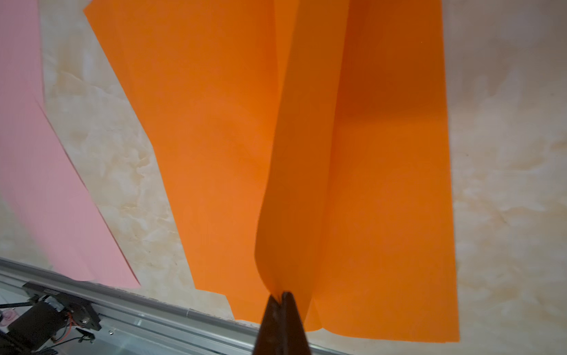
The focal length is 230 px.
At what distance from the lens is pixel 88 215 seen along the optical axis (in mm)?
282

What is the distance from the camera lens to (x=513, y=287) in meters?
0.154

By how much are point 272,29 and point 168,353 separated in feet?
1.589

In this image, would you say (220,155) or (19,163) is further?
(19,163)

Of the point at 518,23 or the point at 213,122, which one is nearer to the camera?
the point at 518,23

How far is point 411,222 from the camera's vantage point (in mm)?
154

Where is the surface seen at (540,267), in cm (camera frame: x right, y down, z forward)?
(15.9, 5.2, 14.3)

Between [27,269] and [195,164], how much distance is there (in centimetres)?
51.9

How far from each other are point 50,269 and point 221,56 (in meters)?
0.502

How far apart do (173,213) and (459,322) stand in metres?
0.261

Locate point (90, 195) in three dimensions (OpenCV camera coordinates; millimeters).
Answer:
(-224, 19, 262)

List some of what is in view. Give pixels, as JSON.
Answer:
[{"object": "orange sheet", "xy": [315, 160]}]

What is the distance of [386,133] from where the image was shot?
136 millimetres

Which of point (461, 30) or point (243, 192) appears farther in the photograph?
point (243, 192)

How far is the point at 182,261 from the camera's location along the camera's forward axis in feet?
0.856

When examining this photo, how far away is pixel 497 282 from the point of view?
0.510ft

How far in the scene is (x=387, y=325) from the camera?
0.199 metres

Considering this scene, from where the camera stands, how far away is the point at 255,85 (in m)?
0.147
